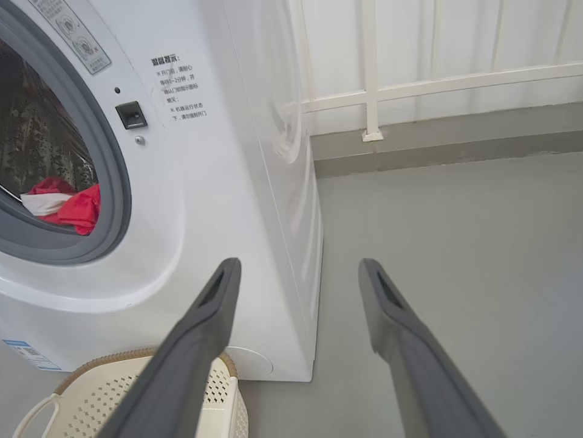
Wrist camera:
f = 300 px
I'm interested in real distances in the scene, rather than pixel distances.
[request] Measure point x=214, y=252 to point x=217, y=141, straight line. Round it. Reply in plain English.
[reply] The vector from point x=214, y=252 to point x=217, y=141 has a length of 5 inches.
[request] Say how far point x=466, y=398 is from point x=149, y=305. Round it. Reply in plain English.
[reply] The segment joining point x=466, y=398 and point x=149, y=305 has a length of 17 inches.
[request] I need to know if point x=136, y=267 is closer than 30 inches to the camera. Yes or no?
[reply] yes
